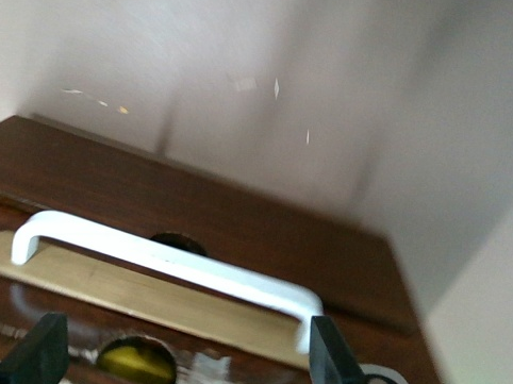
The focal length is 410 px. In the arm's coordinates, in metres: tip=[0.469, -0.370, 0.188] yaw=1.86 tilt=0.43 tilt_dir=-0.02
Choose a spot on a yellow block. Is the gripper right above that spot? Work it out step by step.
Yellow block: at (131, 362)
Where the gripper would land: (205, 260)
Gap right in the image ≈ -0.029 m
Gap up in the image ≈ -0.030 m
Image right, in the arm's axes = (cos(yaw), sin(yaw)) = (cos(1.86), sin(1.86)) = (-0.285, 0.958)
Image up, in the arm's axes = (-sin(yaw), cos(yaw)) = (-0.958, -0.285)
Move = gap right × image right + gap up × image up = -0.029 × (-0.285, 0.958) + (-0.030) × (-0.958, -0.285) = (0.037, -0.019) m
Target = tip + move = (0.469, -0.370) + (0.037, -0.019) = (0.506, -0.389) m
Length of the move = √(0.037² + (-0.019)²) = 0.042 m
Lined up (within 0.02 m)? 0.042 ≥ 0.02, so no
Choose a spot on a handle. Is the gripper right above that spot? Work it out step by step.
Handle: at (170, 261)
Where the gripper would land: (205, 260)
Gap right in the image ≈ -0.016 m
Gap up in the image ≈ -0.001 m
Image right, in the arm's axes = (cos(yaw), sin(yaw)) = (cos(1.86), sin(1.86)) = (-0.285, 0.958)
Image up, in the arm's axes = (-sin(yaw), cos(yaw)) = (-0.958, -0.285)
Move = gap right × image right + gap up × image up = -0.016 × (-0.285, 0.958) + (-0.001) × (-0.958, -0.285) = (0.006, -0.015) m
Target = tip + move = (0.469, -0.370) + (0.006, -0.015) = (0.475, -0.385) m
Length of the move = √(0.006² + (-0.015)²) = 0.016 m
Lined up (within 0.02 m)? 0.016 < 0.02, so yes
